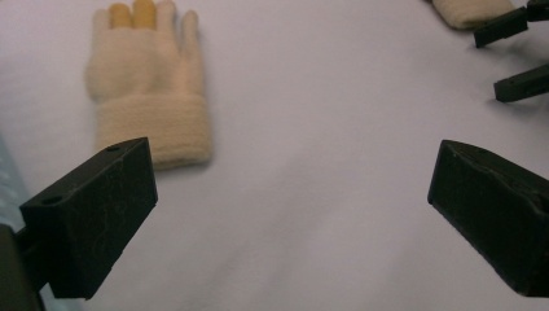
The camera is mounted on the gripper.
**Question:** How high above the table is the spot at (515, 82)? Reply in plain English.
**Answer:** It's 2.4 centimeters up.

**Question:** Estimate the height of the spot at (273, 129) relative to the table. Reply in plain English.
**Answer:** It's 0.0 centimeters up.

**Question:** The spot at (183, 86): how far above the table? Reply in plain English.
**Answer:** It's 1.6 centimeters up.

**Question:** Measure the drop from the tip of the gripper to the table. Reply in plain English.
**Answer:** The drop is 8.1 centimeters.

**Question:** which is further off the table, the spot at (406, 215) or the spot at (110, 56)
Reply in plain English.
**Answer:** The spot at (110, 56) is higher.

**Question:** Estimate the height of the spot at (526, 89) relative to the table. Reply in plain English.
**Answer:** It's 2.2 centimeters up.

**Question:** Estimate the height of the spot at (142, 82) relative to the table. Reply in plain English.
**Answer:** Its height is 2.8 centimeters.

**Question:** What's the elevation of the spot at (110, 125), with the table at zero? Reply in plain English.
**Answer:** Its height is 2.6 centimeters.

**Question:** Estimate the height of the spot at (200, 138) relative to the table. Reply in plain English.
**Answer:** It's 1.6 centimeters up.

